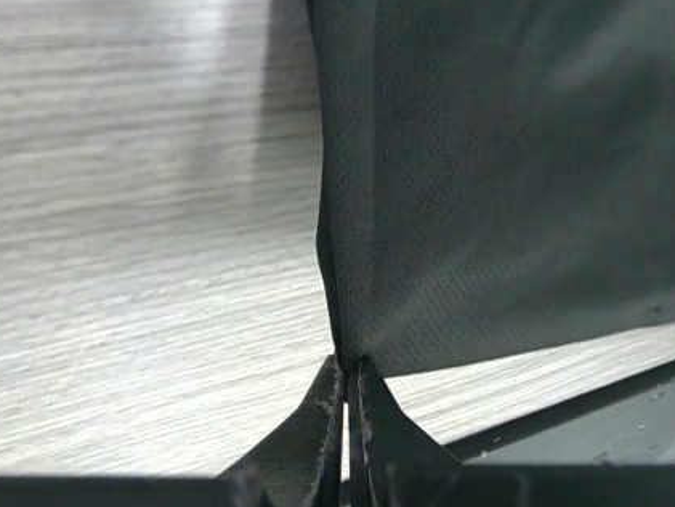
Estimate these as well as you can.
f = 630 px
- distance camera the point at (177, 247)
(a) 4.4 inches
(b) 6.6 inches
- b
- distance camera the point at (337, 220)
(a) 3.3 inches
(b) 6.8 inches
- b
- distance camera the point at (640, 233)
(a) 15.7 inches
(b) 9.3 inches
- b
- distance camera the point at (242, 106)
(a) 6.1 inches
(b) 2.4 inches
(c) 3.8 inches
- a
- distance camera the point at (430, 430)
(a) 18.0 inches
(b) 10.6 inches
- b
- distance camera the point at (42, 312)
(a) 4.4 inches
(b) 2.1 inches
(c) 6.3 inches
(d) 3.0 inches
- c
